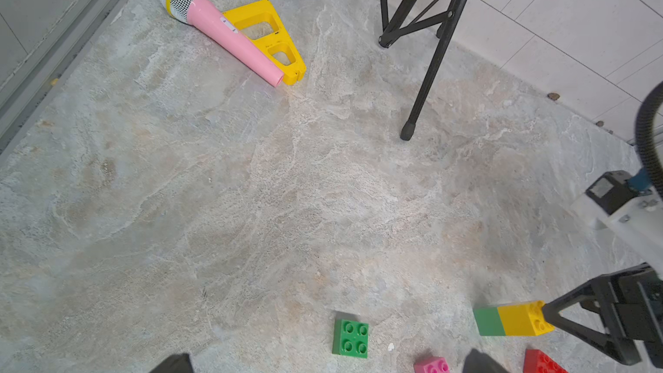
Operator: Is the green brick at <350, 344> thinner than 0.061m across? (yes/no)
Robot: yes
Operator: Which way along the image's horizontal axis does the green brick at <350, 344> need to go to meet the yellow lego brick at <521, 317>? Reply with left or right.
Robot: right
Operator: So if the yellow lego brick at <521, 317> were to go to where the pink brick at <432, 369> is, what's that move in the camera's left/right, up/down and forward/back?
Robot: 0.116m to the left / 0.041m down / 0.030m back
